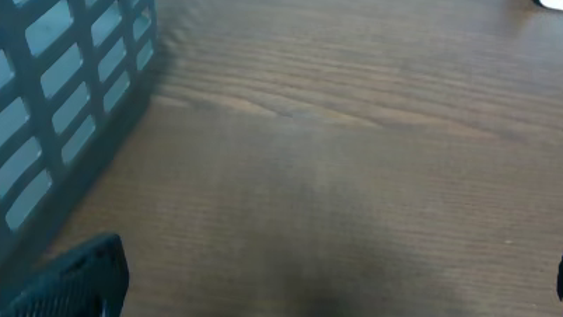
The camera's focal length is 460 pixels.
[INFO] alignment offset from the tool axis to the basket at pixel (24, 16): 113 millimetres left, then 28 millimetres up
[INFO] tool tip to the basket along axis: 87 millimetres
